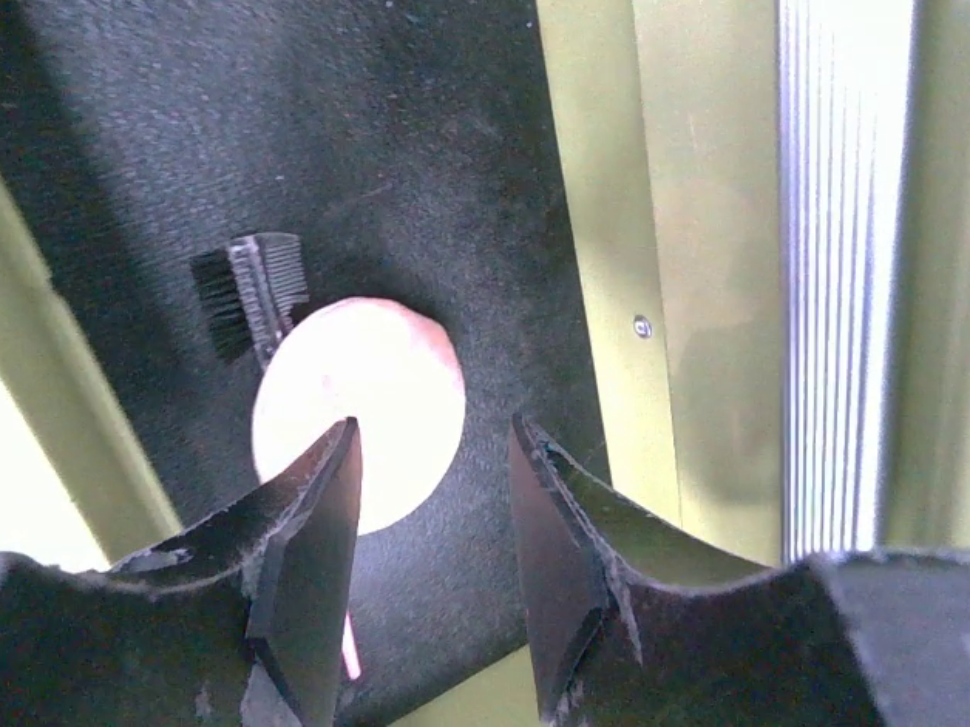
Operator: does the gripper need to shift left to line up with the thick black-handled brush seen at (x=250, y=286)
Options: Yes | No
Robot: Yes
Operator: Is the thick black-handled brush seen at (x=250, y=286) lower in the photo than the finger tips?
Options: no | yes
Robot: no
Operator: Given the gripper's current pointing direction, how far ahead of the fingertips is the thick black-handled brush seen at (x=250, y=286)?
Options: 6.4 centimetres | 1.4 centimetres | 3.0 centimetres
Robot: 3.0 centimetres
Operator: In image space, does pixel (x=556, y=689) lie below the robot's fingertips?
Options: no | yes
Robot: yes
